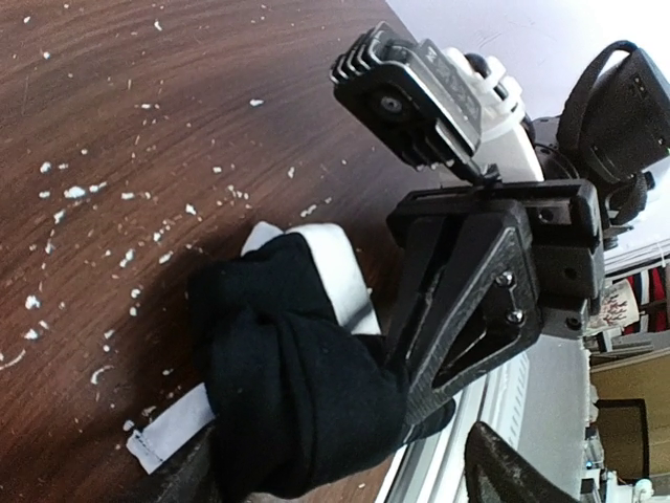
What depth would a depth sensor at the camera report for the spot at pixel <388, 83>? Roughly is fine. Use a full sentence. Measured from the camera, the spot at pixel <388, 83> is 10 centimeters away.
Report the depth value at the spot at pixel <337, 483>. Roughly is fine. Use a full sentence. The spot at pixel <337, 483> sits 14 centimeters from the camera.
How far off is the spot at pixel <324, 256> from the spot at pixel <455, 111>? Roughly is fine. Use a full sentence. The spot at pixel <324, 256> lies at a distance from the spot at pixel <455, 111> of about 7 centimeters.
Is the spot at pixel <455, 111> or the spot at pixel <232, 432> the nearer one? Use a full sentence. For the spot at pixel <455, 111> versus the spot at pixel <232, 432>, closer to the camera is the spot at pixel <232, 432>.
